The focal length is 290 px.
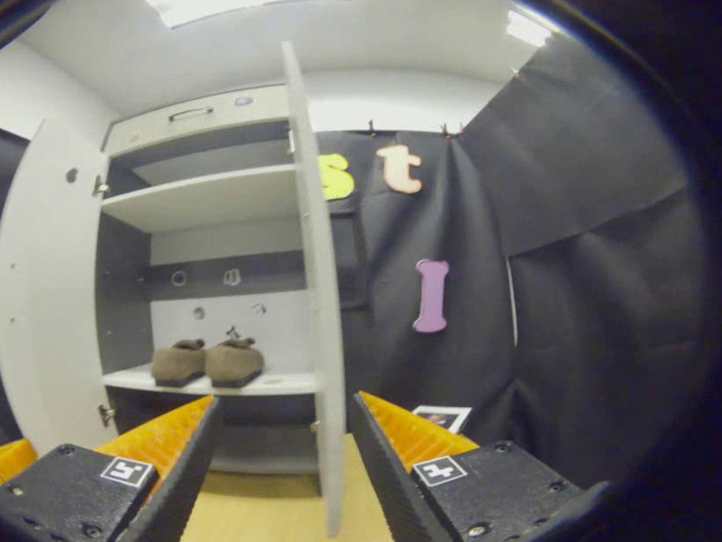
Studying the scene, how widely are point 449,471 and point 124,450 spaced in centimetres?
11.7

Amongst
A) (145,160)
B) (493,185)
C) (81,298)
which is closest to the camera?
(81,298)

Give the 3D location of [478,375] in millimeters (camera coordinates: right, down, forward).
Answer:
(500, 447, 997)

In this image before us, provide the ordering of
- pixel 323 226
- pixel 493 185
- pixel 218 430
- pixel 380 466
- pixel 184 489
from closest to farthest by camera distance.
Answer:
pixel 184 489, pixel 380 466, pixel 218 430, pixel 323 226, pixel 493 185

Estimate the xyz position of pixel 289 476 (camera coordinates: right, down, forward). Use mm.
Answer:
(-125, 546, 485)

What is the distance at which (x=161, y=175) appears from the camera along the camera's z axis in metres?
0.615

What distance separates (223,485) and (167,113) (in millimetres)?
1037

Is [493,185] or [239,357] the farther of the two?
[493,185]

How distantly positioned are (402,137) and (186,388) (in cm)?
131.5

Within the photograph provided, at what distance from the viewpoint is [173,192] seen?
0.477 meters

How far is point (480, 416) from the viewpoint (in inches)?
38.12

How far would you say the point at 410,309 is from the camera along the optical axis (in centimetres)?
101.7

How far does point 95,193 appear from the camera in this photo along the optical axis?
15.62 inches

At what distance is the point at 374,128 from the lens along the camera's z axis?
120.3 centimetres

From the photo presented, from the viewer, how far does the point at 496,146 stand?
97.7 cm

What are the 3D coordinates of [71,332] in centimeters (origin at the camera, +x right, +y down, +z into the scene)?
(-52.1, 12.5, 30.1)

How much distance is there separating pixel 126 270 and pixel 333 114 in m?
1.218

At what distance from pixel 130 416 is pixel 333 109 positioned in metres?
1.619

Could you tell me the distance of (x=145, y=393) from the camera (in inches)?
19.91

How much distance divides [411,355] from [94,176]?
1152mm

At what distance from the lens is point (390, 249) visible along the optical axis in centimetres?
105.2

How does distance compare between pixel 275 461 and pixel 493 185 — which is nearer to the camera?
pixel 275 461

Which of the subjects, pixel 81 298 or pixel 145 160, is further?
pixel 145 160
